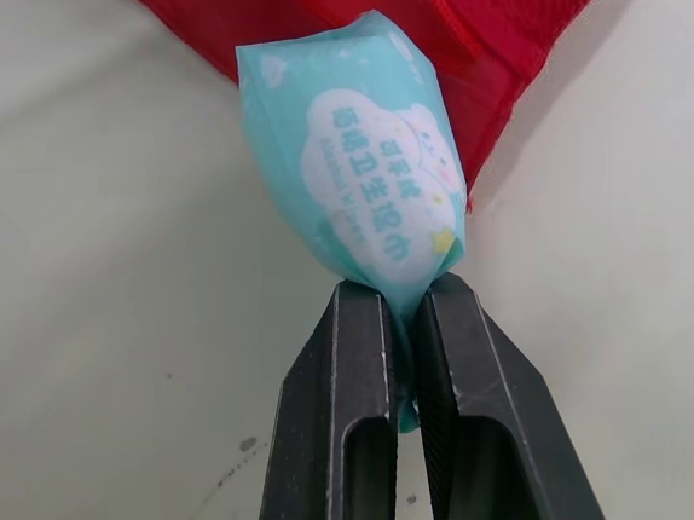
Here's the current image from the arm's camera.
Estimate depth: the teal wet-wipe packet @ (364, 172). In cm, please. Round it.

Maybe 8 cm.

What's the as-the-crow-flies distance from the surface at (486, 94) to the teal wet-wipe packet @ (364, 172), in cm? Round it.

7 cm or so.

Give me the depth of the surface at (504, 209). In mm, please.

The camera is 122 mm from the surface at (504, 209).

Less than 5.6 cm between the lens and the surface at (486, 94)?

no

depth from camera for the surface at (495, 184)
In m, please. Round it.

About 0.12 m.

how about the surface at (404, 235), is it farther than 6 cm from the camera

yes

